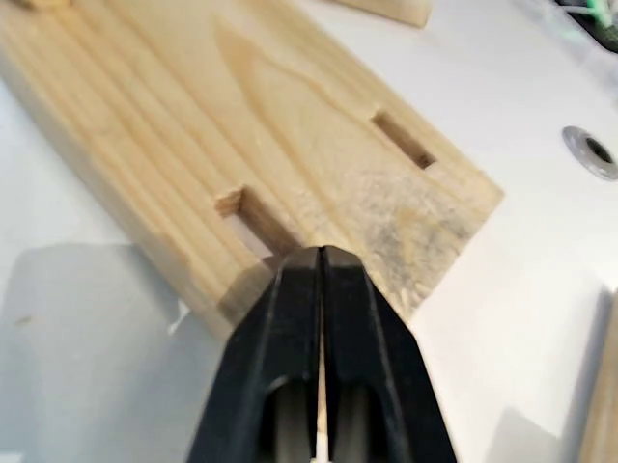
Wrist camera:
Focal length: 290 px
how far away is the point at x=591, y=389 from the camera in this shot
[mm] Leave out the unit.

137

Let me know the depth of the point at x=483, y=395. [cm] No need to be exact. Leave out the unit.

12

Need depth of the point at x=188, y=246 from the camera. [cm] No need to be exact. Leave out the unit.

10

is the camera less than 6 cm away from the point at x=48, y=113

nope

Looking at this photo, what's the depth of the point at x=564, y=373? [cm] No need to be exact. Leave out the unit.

13

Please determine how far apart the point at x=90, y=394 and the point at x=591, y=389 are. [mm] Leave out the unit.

207

